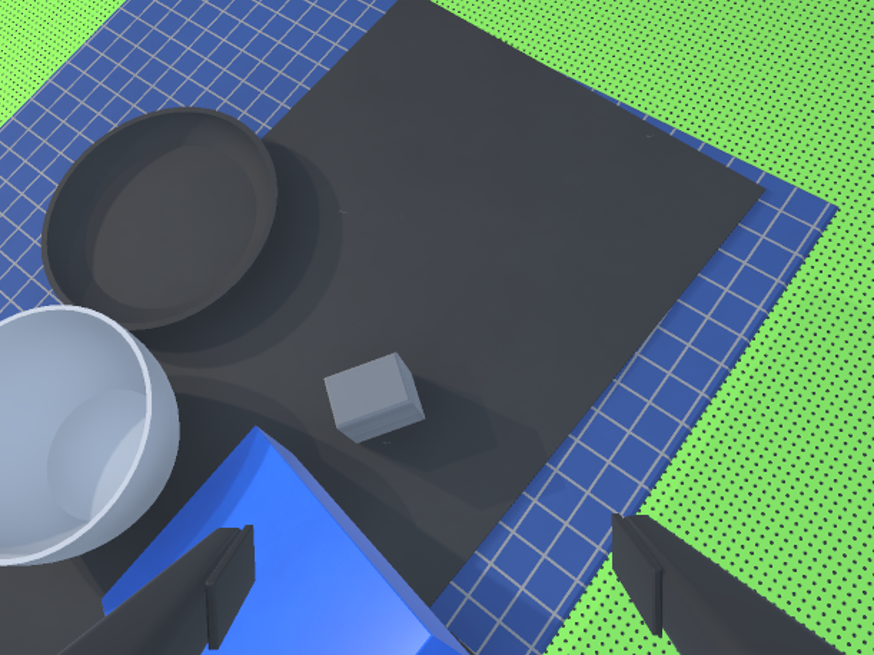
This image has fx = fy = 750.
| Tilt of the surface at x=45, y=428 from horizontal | 52 degrees |
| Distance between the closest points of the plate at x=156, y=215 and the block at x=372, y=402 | 9.0 centimeters |
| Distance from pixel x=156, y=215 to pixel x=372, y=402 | 21.2 centimeters |
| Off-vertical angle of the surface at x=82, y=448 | 90 degrees |
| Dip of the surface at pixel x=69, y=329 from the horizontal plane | 80 degrees |
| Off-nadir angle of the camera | 23 degrees |
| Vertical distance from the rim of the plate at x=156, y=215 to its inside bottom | 1.6 centimeters |
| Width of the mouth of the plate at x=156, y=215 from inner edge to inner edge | 14.8 centimeters |
